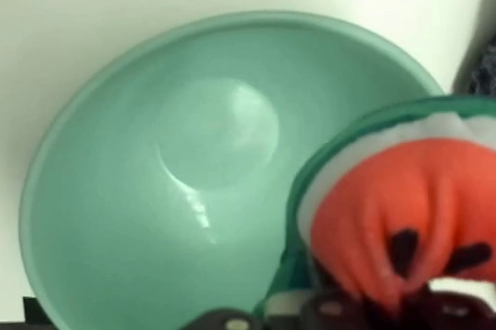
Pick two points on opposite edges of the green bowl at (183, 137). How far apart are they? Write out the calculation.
Actual size ≈ 15.0 cm
Opposite edges: (57, 326), (324, 17)
Size in pixels = √((324 - 57)² + (326 - 17)²) = 408 px
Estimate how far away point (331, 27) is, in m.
0.212
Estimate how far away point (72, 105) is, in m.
0.207
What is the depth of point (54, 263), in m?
0.253
